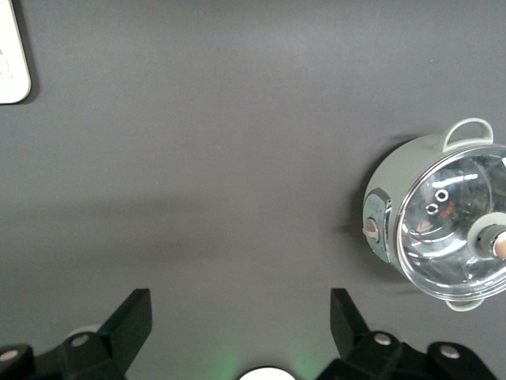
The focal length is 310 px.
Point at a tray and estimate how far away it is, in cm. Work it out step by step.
Location: (12, 55)
Endpoints: (15, 19), (15, 103)
Size in the image = 103 − 19 = 84 px
Actual size ≈ 12.1 cm
Distance = focal length × actual size ÷ size in the image = 310 × 12.1 ÷ 84 = 44.7 cm
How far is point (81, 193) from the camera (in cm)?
53.0
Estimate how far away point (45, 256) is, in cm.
55.7
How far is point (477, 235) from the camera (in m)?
0.44
